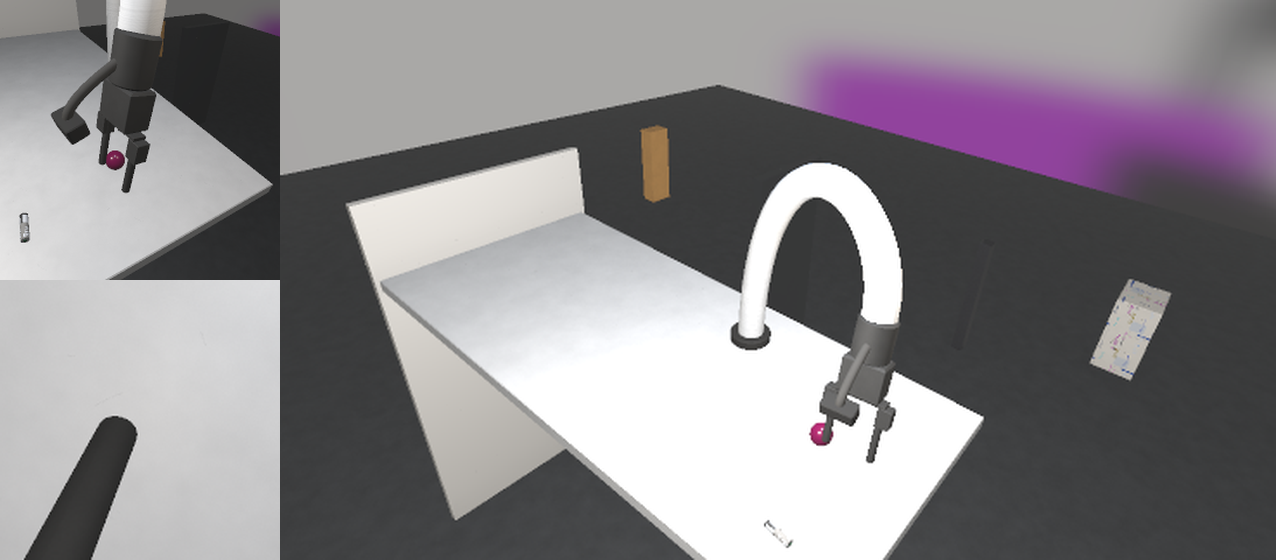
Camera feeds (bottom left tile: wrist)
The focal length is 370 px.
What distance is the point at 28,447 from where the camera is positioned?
0.749ft

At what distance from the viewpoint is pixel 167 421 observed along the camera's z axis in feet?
0.66

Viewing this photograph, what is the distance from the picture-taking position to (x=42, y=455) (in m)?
0.23

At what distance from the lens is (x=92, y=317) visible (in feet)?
0.63

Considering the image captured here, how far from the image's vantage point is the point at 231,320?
0.566 ft
